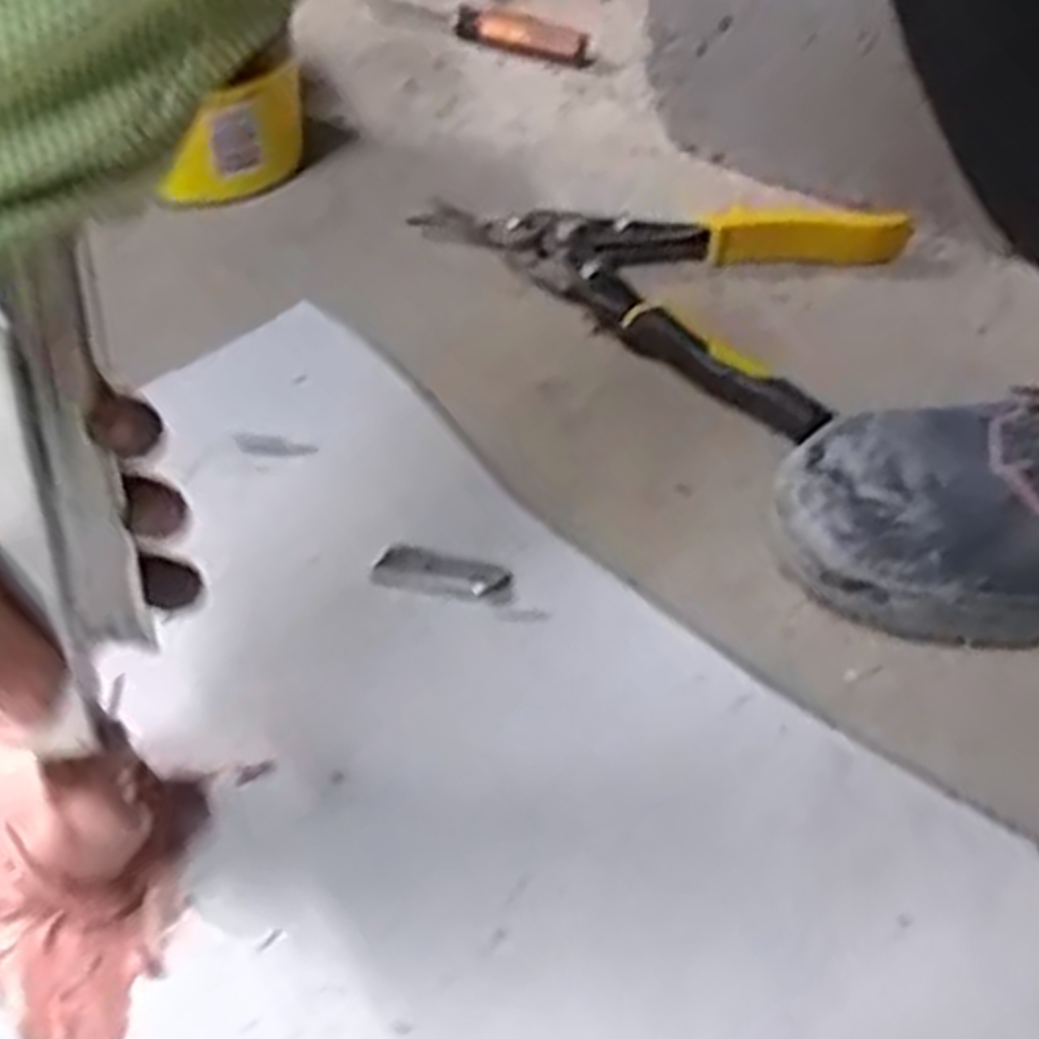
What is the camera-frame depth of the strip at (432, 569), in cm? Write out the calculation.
Edge pixels: (374, 563), (512, 585)
Physical size across the line of sight ≈ 5.4 cm
Size in pixels = √((512 - 374)² + (585 - 563)²) = 140 px
Focal length ≈ 1420 px
Distance from the camera = focal length × physical size / size in pixels = 1420 × 5.4 / 140 = 54.8 cm
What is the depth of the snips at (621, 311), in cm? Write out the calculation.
Edge pixels: (431, 204), (826, 425)
Physical size across the line of sight ≈ 22.3 cm
Size in pixels = √((826 - 431)² + (425 - 204)²) = 453 px
Distance from the camera = focal length × physical size / size in pixels = 1420 × 22.3 / 453 = 69.9 cm
